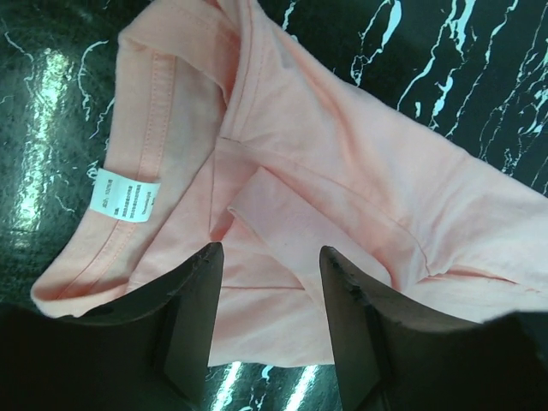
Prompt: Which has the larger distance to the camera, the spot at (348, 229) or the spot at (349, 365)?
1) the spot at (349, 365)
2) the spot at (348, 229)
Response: 2) the spot at (348, 229)

